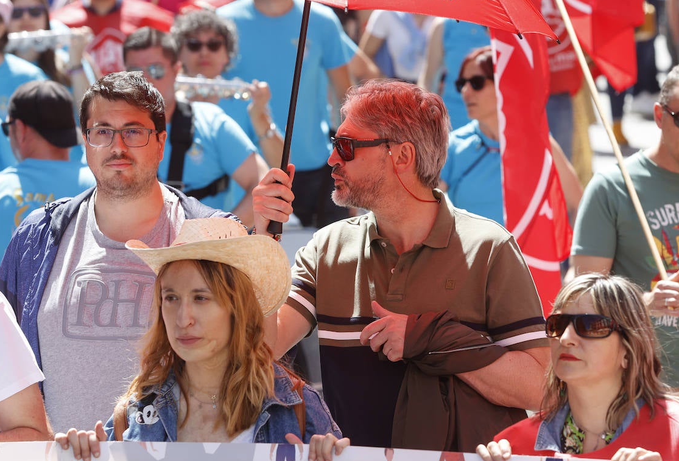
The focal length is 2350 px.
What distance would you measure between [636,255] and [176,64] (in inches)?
143

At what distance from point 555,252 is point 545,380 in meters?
3.02

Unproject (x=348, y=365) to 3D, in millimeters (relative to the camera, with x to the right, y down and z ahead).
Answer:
(31, 451, 7843)

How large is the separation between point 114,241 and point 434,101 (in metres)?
1.23

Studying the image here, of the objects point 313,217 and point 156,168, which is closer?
point 156,168

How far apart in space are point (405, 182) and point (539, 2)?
289cm

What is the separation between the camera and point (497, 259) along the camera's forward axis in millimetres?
7566

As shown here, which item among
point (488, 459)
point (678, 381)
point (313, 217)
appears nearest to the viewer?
point (488, 459)

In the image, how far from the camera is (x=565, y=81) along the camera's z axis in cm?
1664

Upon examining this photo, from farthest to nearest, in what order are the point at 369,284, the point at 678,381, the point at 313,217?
the point at 313,217 → the point at 678,381 → the point at 369,284

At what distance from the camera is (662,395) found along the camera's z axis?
6.87 meters

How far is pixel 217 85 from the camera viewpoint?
547 inches

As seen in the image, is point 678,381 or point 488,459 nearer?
point 488,459

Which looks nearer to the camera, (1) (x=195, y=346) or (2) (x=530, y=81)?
(1) (x=195, y=346)

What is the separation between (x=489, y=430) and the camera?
24.3ft

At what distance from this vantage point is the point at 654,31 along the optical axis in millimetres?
27979

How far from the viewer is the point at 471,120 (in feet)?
51.0

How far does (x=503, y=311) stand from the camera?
7.49 m

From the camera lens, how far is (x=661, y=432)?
663 centimetres

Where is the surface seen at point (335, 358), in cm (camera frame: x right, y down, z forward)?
(-1, 43, 789)

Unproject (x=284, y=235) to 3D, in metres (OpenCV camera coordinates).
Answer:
(-0.30, 0.02, 12.67)

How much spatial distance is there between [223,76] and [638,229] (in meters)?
5.61

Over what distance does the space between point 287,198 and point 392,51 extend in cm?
1248
